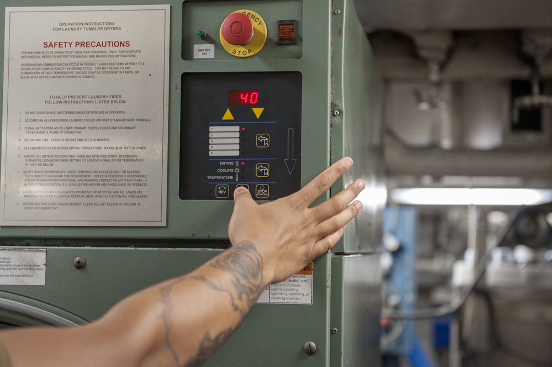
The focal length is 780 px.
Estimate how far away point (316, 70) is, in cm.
96.1
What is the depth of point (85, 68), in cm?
99.0
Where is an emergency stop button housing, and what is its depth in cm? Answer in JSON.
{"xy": [243, 33], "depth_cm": 95.4}
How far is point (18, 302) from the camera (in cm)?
97.8
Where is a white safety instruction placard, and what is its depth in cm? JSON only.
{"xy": [291, 289], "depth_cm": 94.9}
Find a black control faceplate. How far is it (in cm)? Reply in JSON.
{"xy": [239, 135], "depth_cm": 96.8}
